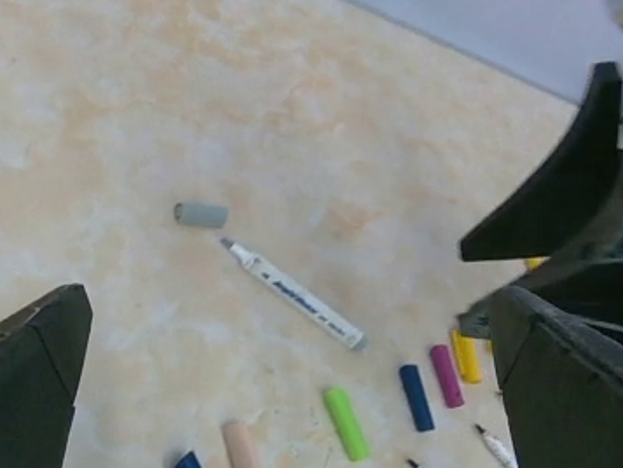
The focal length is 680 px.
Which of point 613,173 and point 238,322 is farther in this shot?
point 238,322

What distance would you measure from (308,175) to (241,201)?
2.74 inches

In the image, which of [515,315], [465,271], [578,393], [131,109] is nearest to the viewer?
[578,393]

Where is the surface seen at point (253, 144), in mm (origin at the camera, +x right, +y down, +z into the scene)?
(-40, -62, 469)

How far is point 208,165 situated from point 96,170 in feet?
0.255

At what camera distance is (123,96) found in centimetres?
41.7

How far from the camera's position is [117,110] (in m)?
0.409

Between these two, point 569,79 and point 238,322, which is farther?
point 569,79

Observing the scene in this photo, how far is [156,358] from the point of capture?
348 mm

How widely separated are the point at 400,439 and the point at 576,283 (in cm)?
17.9

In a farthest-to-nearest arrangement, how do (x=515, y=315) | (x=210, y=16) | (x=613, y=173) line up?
(x=210, y=16), (x=613, y=173), (x=515, y=315)

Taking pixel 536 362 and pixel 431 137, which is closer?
pixel 536 362

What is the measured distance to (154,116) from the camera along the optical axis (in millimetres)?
425

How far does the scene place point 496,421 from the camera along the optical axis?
19.11 inches

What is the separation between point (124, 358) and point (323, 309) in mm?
132

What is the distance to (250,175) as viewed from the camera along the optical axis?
0.452 metres

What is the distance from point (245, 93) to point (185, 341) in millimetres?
204

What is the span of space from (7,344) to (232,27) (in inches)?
17.62

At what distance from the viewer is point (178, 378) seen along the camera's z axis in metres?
0.350

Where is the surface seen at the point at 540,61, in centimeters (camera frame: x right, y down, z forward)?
(27.8, -21.0, 83.3)

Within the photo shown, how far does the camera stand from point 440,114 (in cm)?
64.6

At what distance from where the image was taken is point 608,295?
28.9 cm

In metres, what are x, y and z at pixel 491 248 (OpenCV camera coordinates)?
(0.095, 0.008, 0.365)
